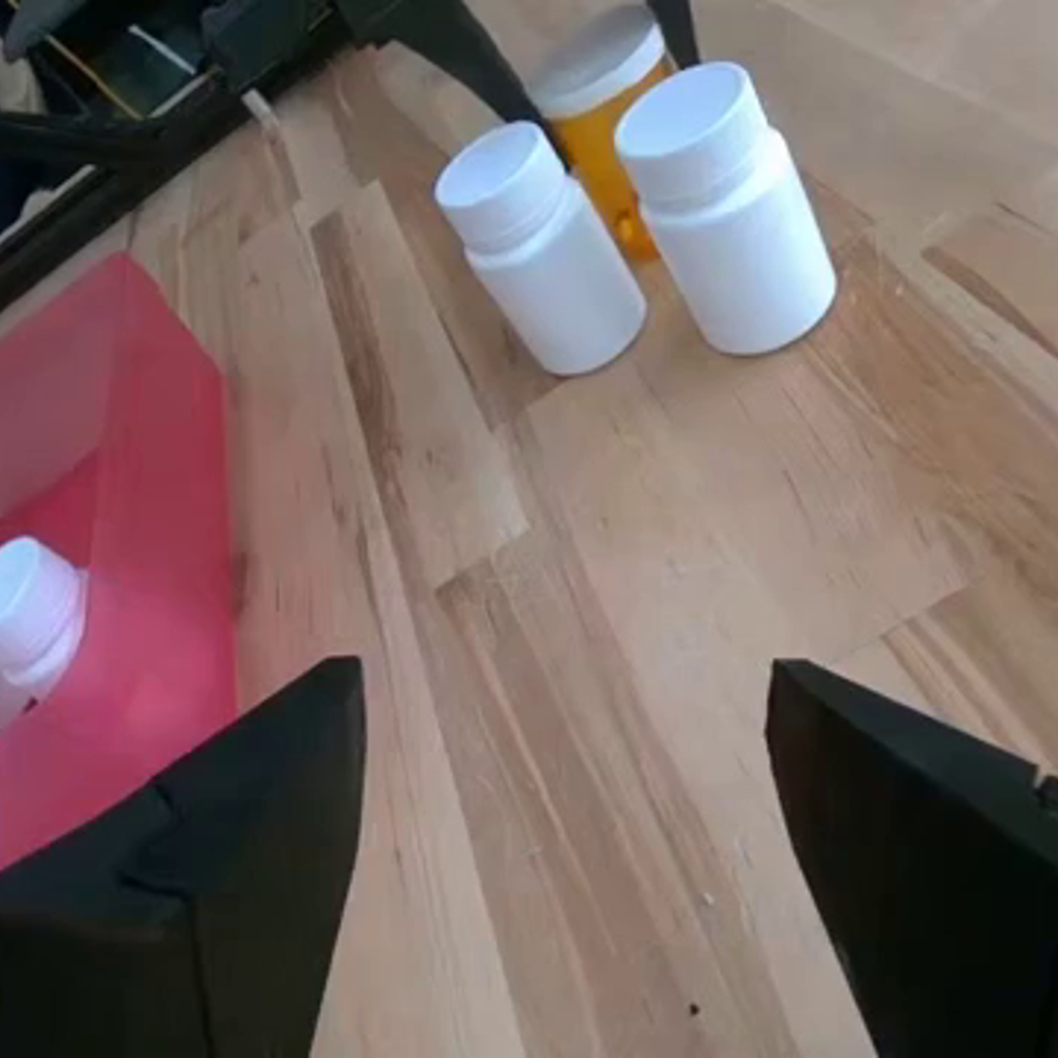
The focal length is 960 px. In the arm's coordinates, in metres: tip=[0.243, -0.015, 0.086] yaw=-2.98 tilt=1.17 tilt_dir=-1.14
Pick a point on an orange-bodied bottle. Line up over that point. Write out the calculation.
Orange-bodied bottle: pixel (606, 69)
Spot straight below the gripper: (844, 949)
Offset right in the picture ≈ 0.008 m (measured in the arm's xy plane; from this camera angle, the point appears left of the landing spot)
Offset up in the picture ≈ 0.228 m
Picture right, in the arm's axes = (cos(yaw), sin(yaw)) = (cos(-2.98), sin(-2.98)) = (-0.987, -0.161)
Picture up, in the arm's axes = (-sin(yaw), cos(yaw)) = (0.161, -0.987)
Move = offset right × picture right + offset up × picture up = 0.008 × (-0.987, -0.161) + 0.228 × (0.161, -0.987) = (0.029, -0.226) m
Goal = tip + move = (0.243, -0.015) + (0.029, -0.226) = (0.272, -0.241) m
Length of the move = √(0.029² + (-0.226)²) = 0.228 m
Lined up before the move (within 0.02 m)? 0.228 ≥ 0.02, so no
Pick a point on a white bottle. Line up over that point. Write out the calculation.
White bottle: pixel (703, 157)
Spot straight below the gripper: (844, 949)
Offset right in the picture ≈ 0.026 m (measured in the arm's xy plane; from this camera angle, the point appears left of the landing spot)
Offset up in the picture ≈ 0.158 m
Picture right, in the arm's axes = (cos(yaw), sin(yaw)) = (cos(-2.98), sin(-2.98)) = (-0.987, -0.161)
Picture up, in the arm's axes = (-sin(yaw), cos(yaw)) = (0.161, -0.987)
Move = offset right × picture right + offset up × picture up = 0.026 × (-0.987, -0.161) + 0.158 × (0.161, -0.987) = (0.000, -0.160) m
Goal = tip + move = (0.243, -0.015) + (0.000, -0.160) = (0.243, -0.175) m
Length of the move = √(0.000² + (-0.160)²) = 0.160 m
Lined up before the move (within 0.02 m)? 0.160 ≥ 0.02, so no
